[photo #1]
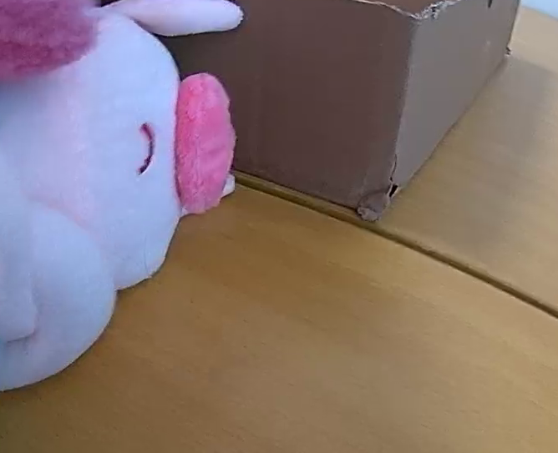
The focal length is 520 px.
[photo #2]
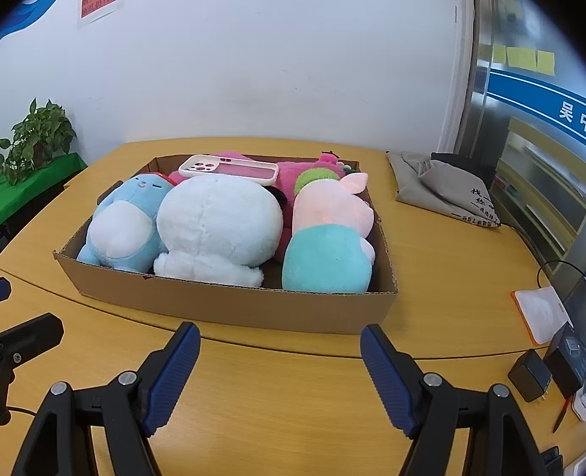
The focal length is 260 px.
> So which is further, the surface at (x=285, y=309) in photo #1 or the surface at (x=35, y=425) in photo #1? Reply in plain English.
Comparing the surface at (x=35, y=425) in photo #1 and the surface at (x=285, y=309) in photo #1, the more distant object is the surface at (x=285, y=309) in photo #1.
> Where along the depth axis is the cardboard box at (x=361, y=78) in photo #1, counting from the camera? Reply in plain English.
In camera coordinates, the cardboard box at (x=361, y=78) in photo #1 has a depth of 18.0 centimetres.
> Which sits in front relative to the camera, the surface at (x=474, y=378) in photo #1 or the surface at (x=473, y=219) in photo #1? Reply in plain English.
Checking the surface at (x=474, y=378) in photo #1 against the surface at (x=473, y=219) in photo #1, the one with less depth is the surface at (x=474, y=378) in photo #1.
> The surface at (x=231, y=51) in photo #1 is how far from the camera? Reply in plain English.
From the lens, the surface at (x=231, y=51) in photo #1 is about 19.8 centimetres away.
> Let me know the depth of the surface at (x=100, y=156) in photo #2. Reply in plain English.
The surface at (x=100, y=156) in photo #2 appears at a camera distance of 95.6 centimetres.
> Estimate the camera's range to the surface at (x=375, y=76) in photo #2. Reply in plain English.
Measured from the camera, the surface at (x=375, y=76) in photo #2 is 72.1 centimetres away.
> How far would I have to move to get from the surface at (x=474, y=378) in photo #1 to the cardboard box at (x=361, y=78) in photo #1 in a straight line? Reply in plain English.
In the real scene, the surface at (x=474, y=378) in photo #1 and the cardboard box at (x=361, y=78) in photo #1 are separated by 10.9 centimetres, point to point.
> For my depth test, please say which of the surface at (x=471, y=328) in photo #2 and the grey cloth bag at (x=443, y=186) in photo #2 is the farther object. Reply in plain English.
Of the pair the surface at (x=471, y=328) in photo #2 and the grey cloth bag at (x=443, y=186) in photo #2, the one farther out is the grey cloth bag at (x=443, y=186) in photo #2.
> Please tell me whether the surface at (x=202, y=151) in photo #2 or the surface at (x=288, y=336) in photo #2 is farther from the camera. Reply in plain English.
Of the two, the surface at (x=202, y=151) in photo #2 and the surface at (x=288, y=336) in photo #2, the farther is the surface at (x=202, y=151) in photo #2.
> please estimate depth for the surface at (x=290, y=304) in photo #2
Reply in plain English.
Looking through the camera, the surface at (x=290, y=304) in photo #2 is about 25.4 centimetres away.
